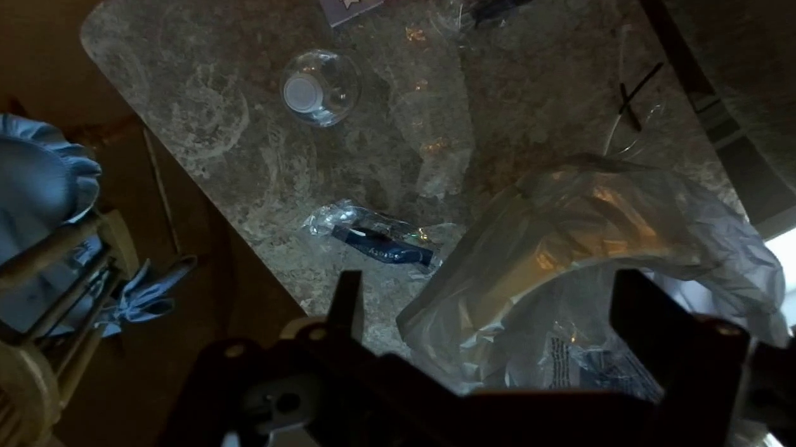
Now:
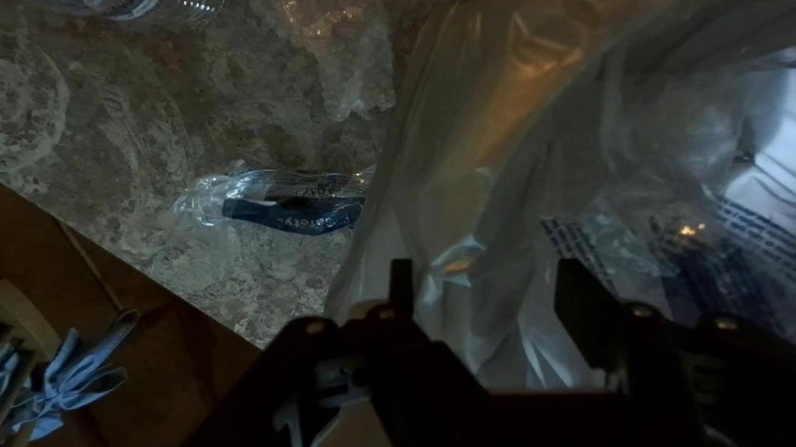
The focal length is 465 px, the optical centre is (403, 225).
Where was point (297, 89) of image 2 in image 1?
[398, 162]
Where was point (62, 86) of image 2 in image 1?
[245, 117]
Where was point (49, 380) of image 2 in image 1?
[125, 294]
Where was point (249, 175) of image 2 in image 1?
[350, 210]
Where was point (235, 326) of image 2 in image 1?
[301, 302]
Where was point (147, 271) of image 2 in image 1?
[255, 248]
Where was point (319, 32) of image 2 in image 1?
[430, 147]
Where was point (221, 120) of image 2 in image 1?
[341, 167]
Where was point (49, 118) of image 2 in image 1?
[228, 133]
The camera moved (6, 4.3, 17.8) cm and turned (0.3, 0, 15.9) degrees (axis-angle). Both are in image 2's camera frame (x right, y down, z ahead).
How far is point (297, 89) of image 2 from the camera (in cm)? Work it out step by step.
In image 1: (398, 162)
Lens distortion: small
Without the rotation = (398, 162) rotated by (-0.3, 0, -15.9) degrees = (381, 168)
Disparity in x = 381 - 297 = 84 px
Pixels from centre = 381 - 403 = -22 px
Depth = (focal length × move right - pixels from centre × move ahead) / disparity = (465 × 6 - (-22) × 17.8) / 84 = (2790 - (-391.6)) / 84 = 3181.6 / 84 = 37.9 cm
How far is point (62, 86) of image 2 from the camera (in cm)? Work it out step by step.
In image 1: (245, 117)
Lens distortion: small
Without the rotation = (245, 117) rotated by (-0.3, 0, -15.9) degrees = (222, 167)
Disparity in x = 222 - 62 = 160 px
Pixels from centre = 222 - 403 = -181 px
Depth = (focal length × move right - pixels from centre × move ahead) / disparity = (465 × 6 - (-181) × 17.8) / 160 = (2790 - (-3221.8)) / 160 = 6011.8 / 160 = 37.6 cm
